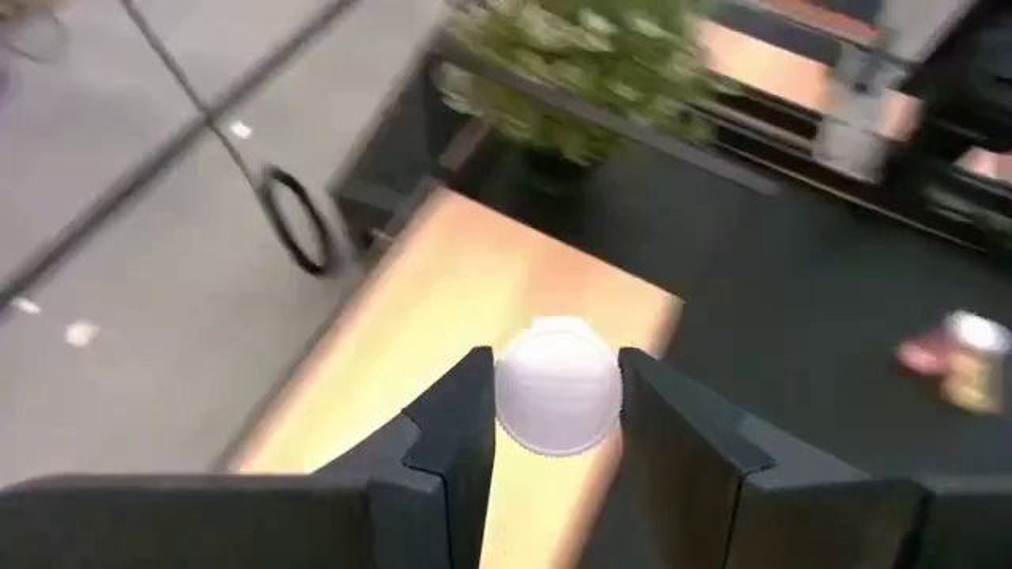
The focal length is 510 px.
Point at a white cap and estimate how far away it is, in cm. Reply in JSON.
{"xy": [557, 365], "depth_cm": 10.2}
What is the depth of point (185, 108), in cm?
157.6
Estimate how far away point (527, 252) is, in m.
0.39
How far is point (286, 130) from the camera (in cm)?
153.4
